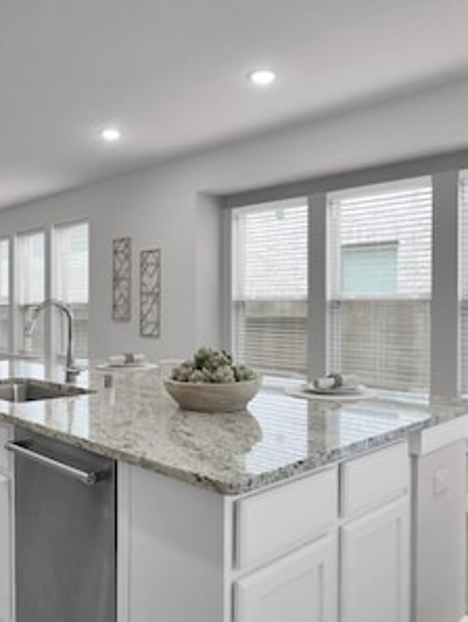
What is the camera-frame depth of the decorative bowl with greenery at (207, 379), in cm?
207.2
